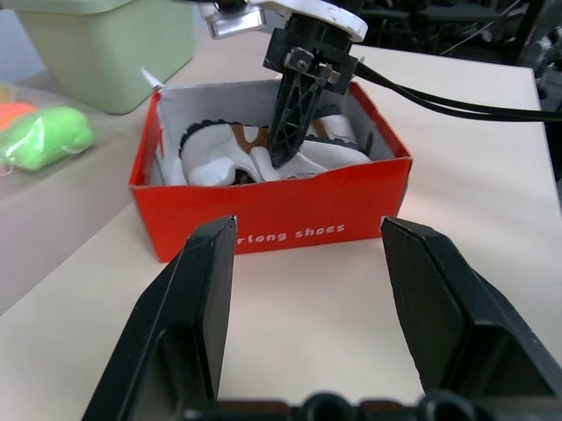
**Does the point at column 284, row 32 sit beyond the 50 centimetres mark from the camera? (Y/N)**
N

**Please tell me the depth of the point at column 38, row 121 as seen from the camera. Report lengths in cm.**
approx. 35.2 centimetres

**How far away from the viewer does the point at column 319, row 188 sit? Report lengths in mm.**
approx. 237 millimetres

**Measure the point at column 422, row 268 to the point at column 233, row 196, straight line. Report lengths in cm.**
approx. 16.9 centimetres

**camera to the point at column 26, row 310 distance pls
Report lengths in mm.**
approx. 245 millimetres

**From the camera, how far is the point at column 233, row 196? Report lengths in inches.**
approx. 9.0 inches

